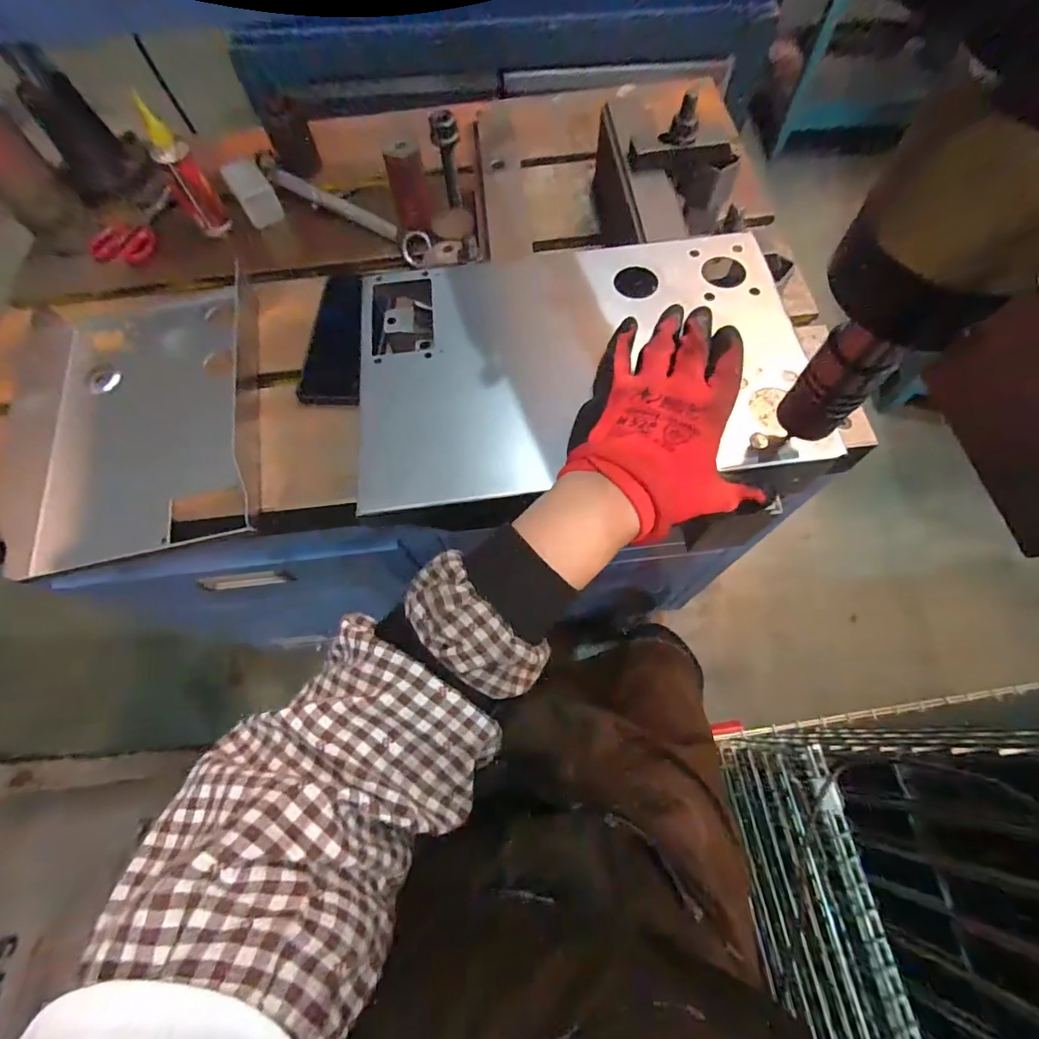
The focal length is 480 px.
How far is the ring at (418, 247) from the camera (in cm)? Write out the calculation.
Edges: (416, 230), (416, 268)
Actual size ~ 4.3 cm
Size in the image = 268 - 230 = 38 px
Distance from the camera = focal length * actual size / size in the image = 480 * 4.3 / 38 = 54.3 cm
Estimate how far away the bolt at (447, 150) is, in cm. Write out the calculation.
Edges: (439, 109), (456, 208)
Actual size ~ 9.9 cm
Size in the image = sqrt((456 - 439)**2 + (208 - 109)**2) = 100 px
Distance from the camera = focal length * actual size / size in the image = 480 * 9.9 / 100 = 47.5 cm
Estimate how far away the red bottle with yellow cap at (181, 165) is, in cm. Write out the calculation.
Edges: (131, 94), (222, 238)
Actual size ~ 19.2 cm
Size in the image = sqrt((222 - 131)**2 + (238 - 94)**2) = 170 px
Distance from the camera = focal length * actual size / size in the image = 480 * 19.2 / 170 = 54.2 cm
